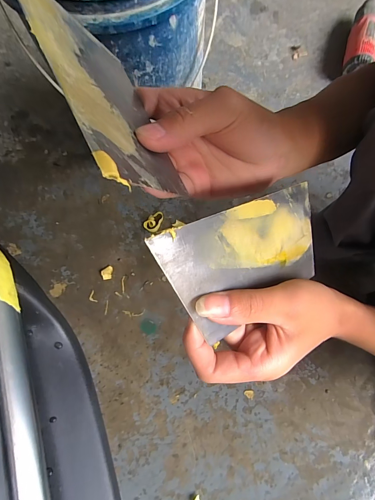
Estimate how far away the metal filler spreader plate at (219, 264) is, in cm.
18.1
